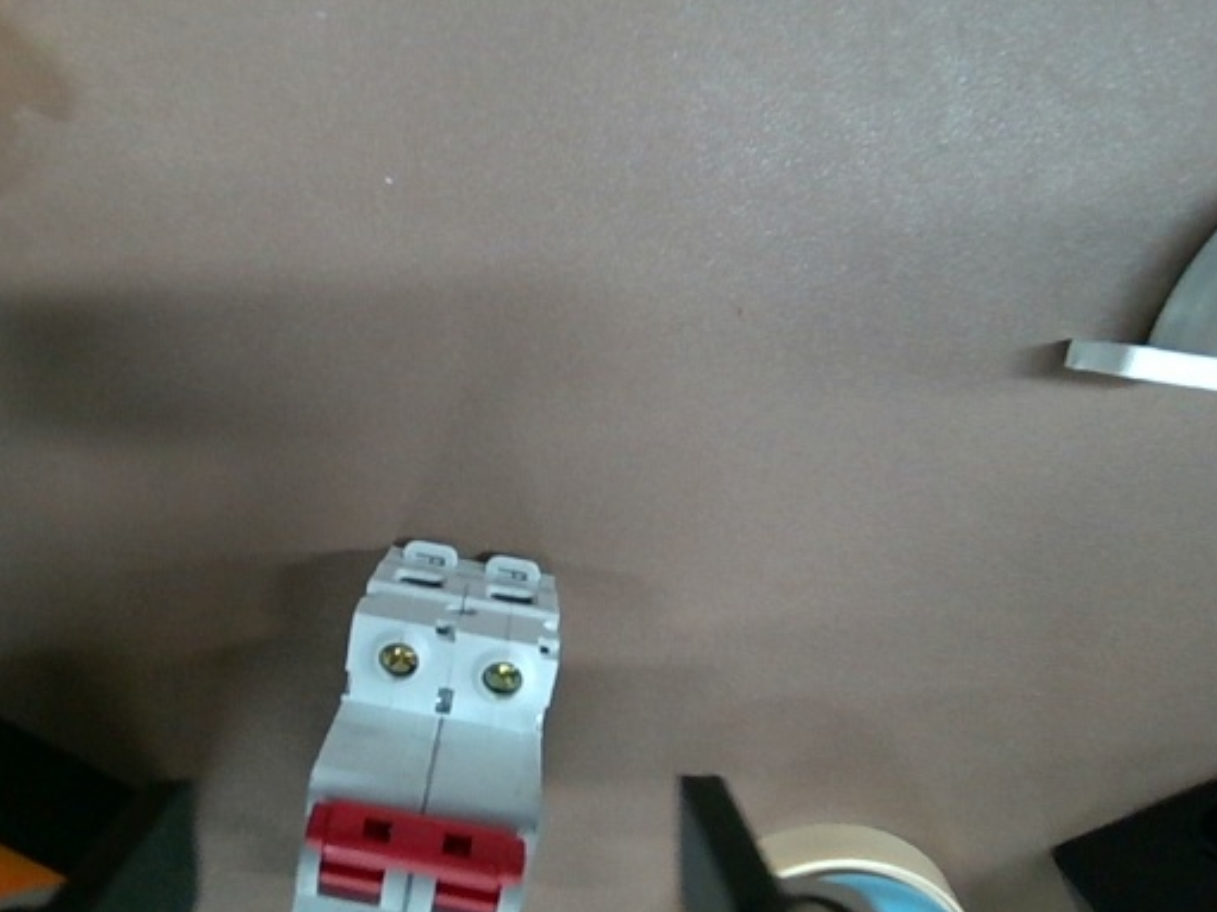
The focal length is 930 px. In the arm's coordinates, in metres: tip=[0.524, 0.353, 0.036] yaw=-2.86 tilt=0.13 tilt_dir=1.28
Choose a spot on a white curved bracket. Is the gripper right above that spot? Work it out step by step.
White curved bracket: pixel (1196, 346)
Going straight down, the gripper lands at: (435, 803)
Gap right in the picture ≈ 0.137 m
Gap up in the picture ≈ 0.077 m
Picture right, in the arm's axes = (cos(yaw), sin(yaw)) = (cos(-2.86), sin(-2.86)) = (-0.961, -0.278)
Picture up, in the arm's axes = (-sin(yaw), cos(yaw)) = (0.278, -0.961)
Move = gap right × picture right + gap up × picture up = 0.137 × (-0.961, -0.278) + 0.077 × (0.278, -0.961) = (-0.110, -0.112) m
Target = tip + move = (0.524, 0.353) + (-0.110, -0.112) = (0.414, 0.241) m
Length of the move = √((-0.110)² + (-0.112)²) = 0.157 m
Lined up (within 0.02 m)? 0.157 ≥ 0.02, so no
